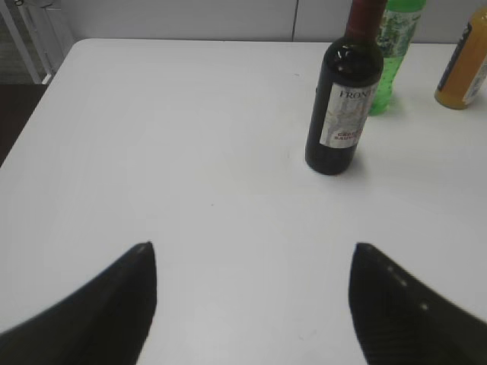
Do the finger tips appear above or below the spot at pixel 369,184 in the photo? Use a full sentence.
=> The finger tips appear below the spot at pixel 369,184 in the photo.
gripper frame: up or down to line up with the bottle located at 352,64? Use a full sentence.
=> In the gripper's own frame, the vertical direction toward the bottle located at 352,64 is up.
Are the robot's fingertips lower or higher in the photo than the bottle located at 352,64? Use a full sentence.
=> In the photo, the robot's fingertips appear lower than the bottle located at 352,64.
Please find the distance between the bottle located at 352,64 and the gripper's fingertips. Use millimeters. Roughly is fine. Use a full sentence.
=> The straight-line distance between the gripper tips and the bottle located at 352,64 is 282 millimetres.
